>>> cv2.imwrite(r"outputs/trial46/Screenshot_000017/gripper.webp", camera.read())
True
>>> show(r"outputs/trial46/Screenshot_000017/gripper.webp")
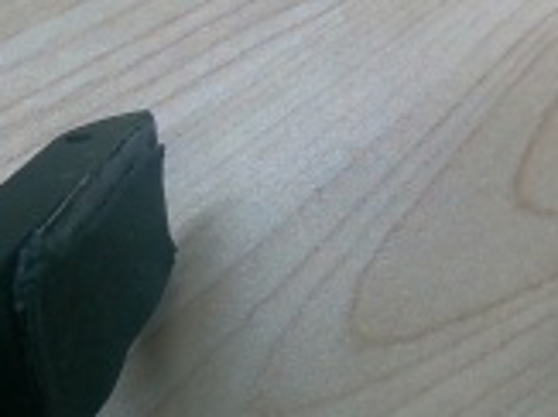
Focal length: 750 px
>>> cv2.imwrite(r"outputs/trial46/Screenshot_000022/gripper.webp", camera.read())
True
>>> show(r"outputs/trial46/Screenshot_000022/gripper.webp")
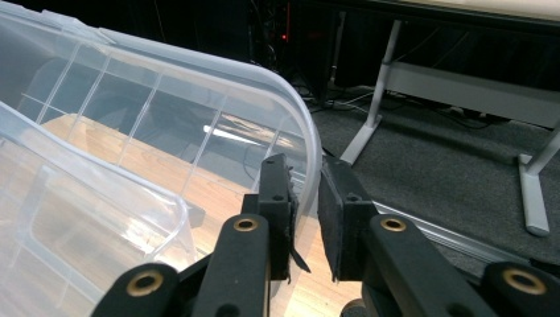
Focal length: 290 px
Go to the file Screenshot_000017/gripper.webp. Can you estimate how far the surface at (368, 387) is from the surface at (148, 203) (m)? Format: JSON {"estimate_m": 0.038}
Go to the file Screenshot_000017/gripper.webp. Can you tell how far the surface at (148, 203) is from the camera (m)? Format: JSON {"estimate_m": 0.089}
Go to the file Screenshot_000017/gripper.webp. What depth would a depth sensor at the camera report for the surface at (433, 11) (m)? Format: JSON {"estimate_m": 0.120}
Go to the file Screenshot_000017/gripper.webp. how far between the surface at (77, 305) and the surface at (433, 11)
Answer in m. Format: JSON {"estimate_m": 0.076}
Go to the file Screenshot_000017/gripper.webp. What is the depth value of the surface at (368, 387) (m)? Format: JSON {"estimate_m": 0.099}
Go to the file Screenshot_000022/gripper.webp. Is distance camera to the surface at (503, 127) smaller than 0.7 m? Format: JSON {"estimate": false}
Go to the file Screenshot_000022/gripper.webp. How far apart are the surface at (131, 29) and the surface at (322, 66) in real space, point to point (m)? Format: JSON {"estimate_m": 0.987}
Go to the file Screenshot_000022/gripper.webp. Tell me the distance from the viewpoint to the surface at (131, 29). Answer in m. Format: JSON {"estimate_m": 1.274}
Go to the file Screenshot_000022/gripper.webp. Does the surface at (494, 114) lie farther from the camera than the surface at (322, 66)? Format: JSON {"estimate": false}
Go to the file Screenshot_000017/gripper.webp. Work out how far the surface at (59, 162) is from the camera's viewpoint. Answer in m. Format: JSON {"estimate_m": 0.084}
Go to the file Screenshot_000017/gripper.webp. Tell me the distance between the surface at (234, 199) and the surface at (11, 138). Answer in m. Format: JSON {"estimate_m": 0.036}
